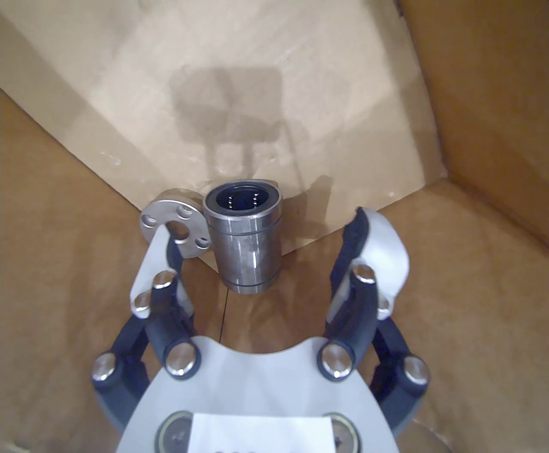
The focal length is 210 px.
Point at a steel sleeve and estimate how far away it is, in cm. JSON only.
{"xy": [245, 240], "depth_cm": 12.0}
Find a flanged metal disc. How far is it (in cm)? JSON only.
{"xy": [179, 224], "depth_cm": 15.4}
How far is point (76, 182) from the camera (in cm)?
13.9
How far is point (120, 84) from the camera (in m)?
0.118
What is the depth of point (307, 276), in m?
0.167
